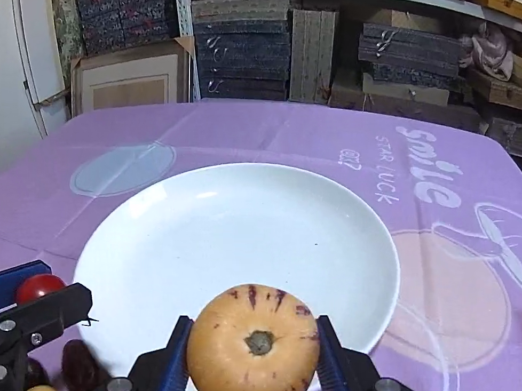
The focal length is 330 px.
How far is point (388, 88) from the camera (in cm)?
106.2
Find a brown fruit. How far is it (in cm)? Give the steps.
Position in the image: (252, 349)
Edges: (189, 336), (315, 367)
Apparent span = sqrt((315 - 189)^2 + (367 - 336)^2) = 130 px
Actual span ≈ 4.2 cm
Distance = focal length * actual span / apparent span = 330 * 4.2 / 130 = 10.7 cm
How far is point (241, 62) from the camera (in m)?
1.185
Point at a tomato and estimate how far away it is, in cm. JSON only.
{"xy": [36, 286], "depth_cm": 13.7}
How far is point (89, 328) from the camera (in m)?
0.201
